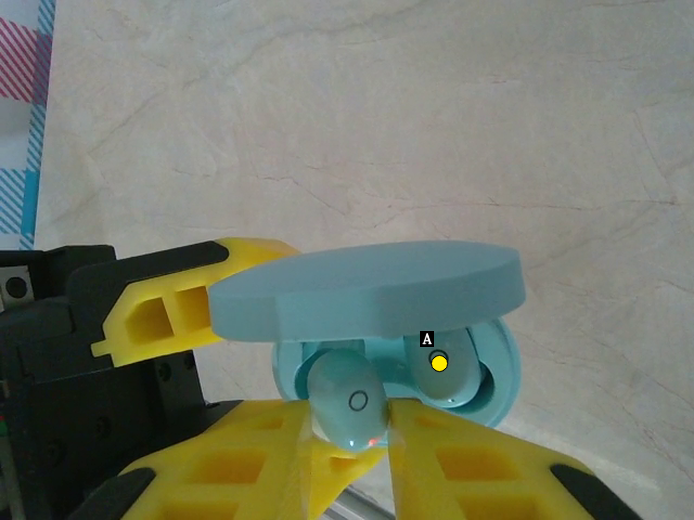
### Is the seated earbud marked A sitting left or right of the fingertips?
To center on the seated earbud marked A, the arm must translate right.

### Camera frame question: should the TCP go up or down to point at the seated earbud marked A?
Going by the hand-eye camera, the hand must shift toward the seated earbud marked A up.

